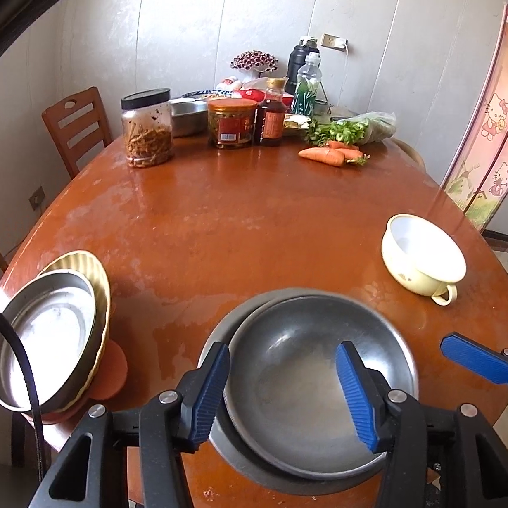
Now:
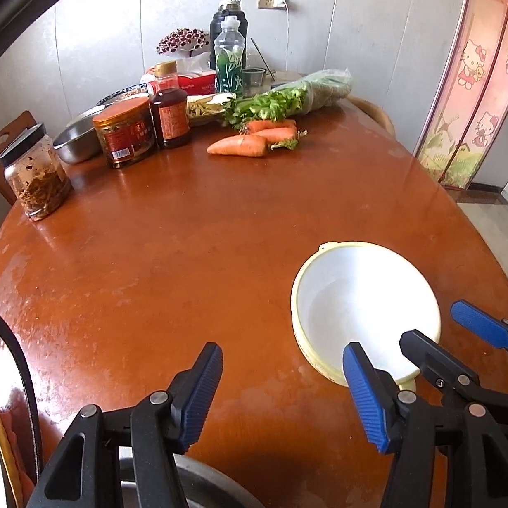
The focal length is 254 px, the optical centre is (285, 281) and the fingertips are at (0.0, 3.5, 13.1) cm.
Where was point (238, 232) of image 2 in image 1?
[332, 206]
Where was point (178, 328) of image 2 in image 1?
[298, 249]
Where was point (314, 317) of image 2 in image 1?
[393, 251]
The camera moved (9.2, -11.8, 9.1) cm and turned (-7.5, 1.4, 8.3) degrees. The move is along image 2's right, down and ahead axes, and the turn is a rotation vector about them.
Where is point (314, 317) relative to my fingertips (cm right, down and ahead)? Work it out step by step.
Same point in image 1: (393, 251)
Lens distortion: small
Without the rotation = (393, 251) rotated by (7.5, -1.4, -8.3) degrees = (381, 202)
Parallax in y = 202 - 317 = -115 px
Pixels from centre = 202 - 281 = -79 px
Depth = (focal length * move down - pixels from centre * move ahead) / parallax = (254 * (-11.8) - (-79) * 9.1) / (-115) = (-2997.2 - (-718.9)) / (-115) = -2278.3 / (-115) = 19.8 cm
Right of the camera = (x - centre x) * depth / focal length = (314 - 285) * 19.8 / 254 = 2.3 cm
Down from the camera = (y - centre y) * depth / focal length = (317 - 281) * 19.8 / 254 = 2.8 cm
From the fingertips = (right, down, depth) - fingertips = (2.3, 2.8, 19.8) - (0.0, 3.5, 13.1) = (2.3, -0.7, 6.7) cm
If I closed now, would that point be between the fingertips? no
